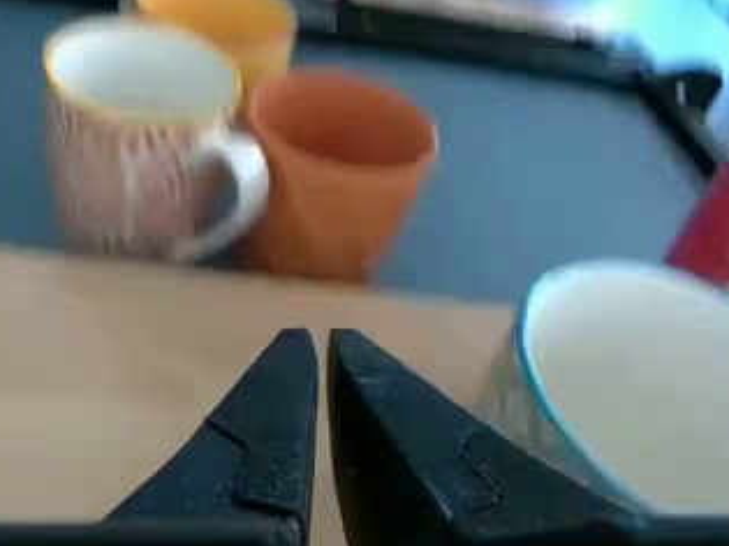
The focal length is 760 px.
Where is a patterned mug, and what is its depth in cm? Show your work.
Pixel: (142, 82)
Edge pixels: (151, 21), (162, 257)
Apparent size = sqrt((162 - 151)^2 + (257 - 21)^2) = 236 px
Physical size ≈ 10.6 cm
Depth = focal length * physical size / apparent size = 760 * 10.6 / 236 = 34.1 cm
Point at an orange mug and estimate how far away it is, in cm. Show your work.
Pixel: (348, 137)
Edge pixels: (337, 278), (344, 72)
Apparent size = sqrt((344 - 337)^2 + (278 - 72)^2) = 206 px
Physical size ≈ 9.9 cm
Depth = focal length * physical size / apparent size = 760 * 9.9 / 206 = 36.5 cm
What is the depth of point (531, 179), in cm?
49.8
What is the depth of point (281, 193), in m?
0.318
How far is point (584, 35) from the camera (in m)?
0.675
